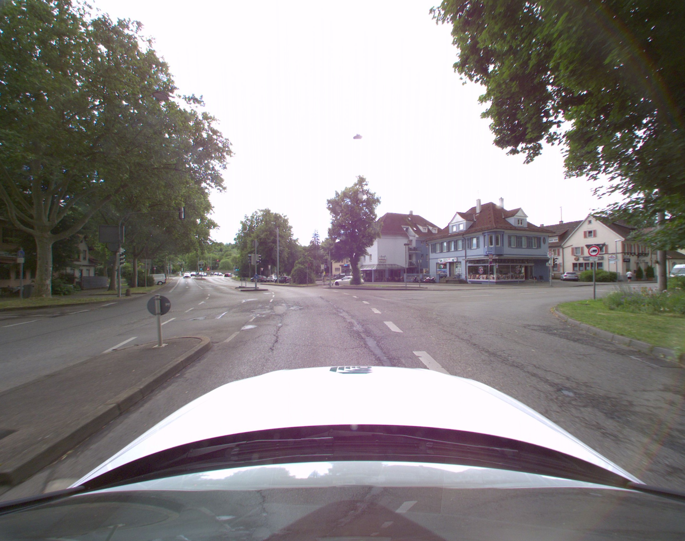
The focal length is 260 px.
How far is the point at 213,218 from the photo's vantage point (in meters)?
47.1

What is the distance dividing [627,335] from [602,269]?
4544 cm

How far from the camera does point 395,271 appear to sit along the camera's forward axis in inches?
2250

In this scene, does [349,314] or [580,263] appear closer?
[349,314]

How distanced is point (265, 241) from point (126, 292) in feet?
140

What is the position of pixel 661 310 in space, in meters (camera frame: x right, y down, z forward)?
(11.86, 1.54, 9.68)

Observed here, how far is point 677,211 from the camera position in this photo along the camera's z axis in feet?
25.1

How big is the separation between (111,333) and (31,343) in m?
1.57

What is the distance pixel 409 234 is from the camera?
53.1 m

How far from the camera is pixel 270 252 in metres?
64.0

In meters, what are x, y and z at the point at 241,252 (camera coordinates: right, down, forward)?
(-32.61, -5.02, 78.64)

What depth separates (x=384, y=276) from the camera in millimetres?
52099

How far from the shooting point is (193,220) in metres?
27.6

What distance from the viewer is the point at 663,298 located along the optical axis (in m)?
11.0

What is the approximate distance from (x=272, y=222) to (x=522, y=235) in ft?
173

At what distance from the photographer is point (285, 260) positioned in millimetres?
69779

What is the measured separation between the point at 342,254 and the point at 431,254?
2131cm

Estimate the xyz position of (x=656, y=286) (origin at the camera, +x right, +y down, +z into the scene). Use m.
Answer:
(15.68, 0.89, 12.98)

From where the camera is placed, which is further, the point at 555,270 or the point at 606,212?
the point at 555,270

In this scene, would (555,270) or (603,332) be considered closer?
(603,332)

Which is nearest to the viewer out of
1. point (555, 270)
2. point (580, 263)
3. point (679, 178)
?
point (679, 178)

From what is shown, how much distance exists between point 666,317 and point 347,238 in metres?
22.6

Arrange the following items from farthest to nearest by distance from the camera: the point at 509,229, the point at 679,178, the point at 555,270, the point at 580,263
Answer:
1. the point at 555,270
2. the point at 580,263
3. the point at 509,229
4. the point at 679,178
